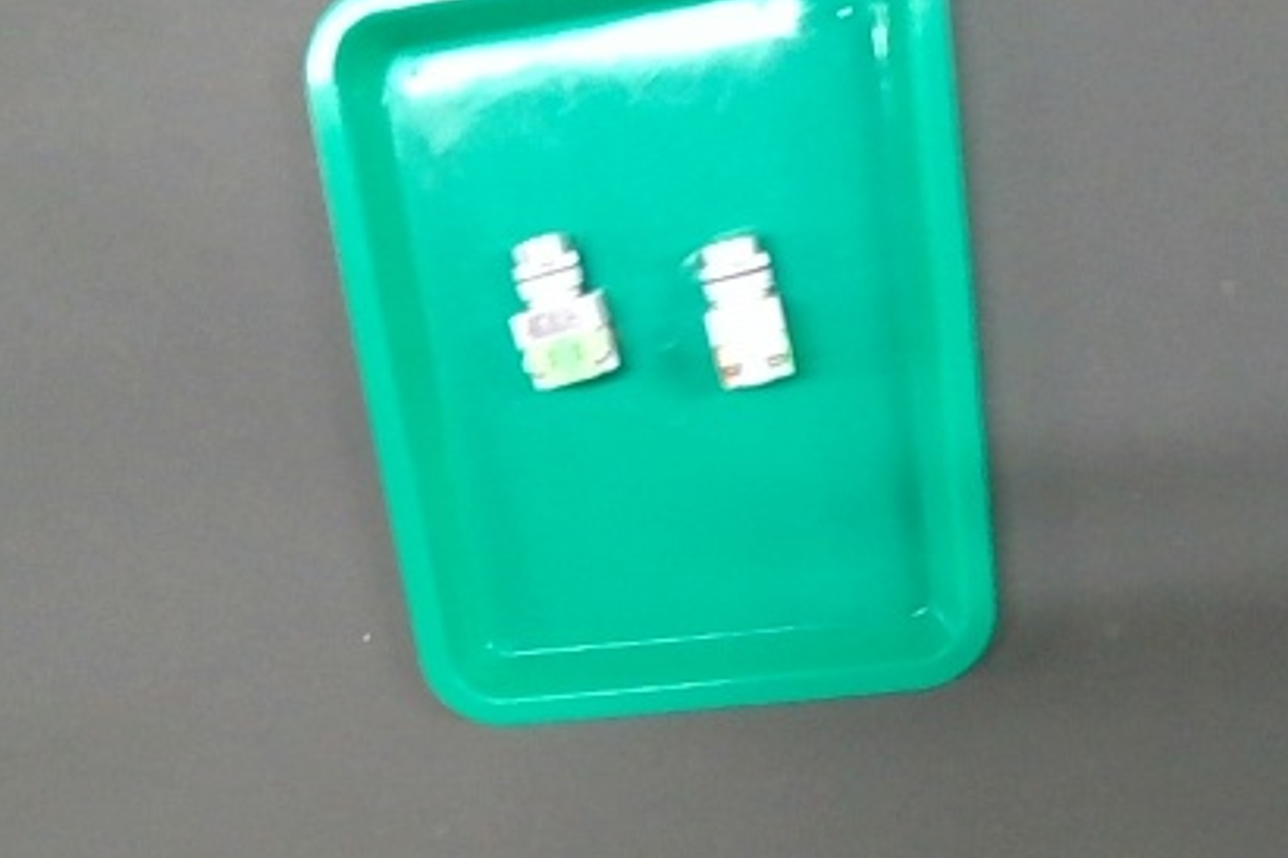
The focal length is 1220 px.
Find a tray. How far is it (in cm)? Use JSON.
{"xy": [647, 540], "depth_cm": 57.0}
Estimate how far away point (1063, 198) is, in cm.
51.3
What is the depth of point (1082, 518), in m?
0.55
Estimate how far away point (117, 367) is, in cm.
57.9
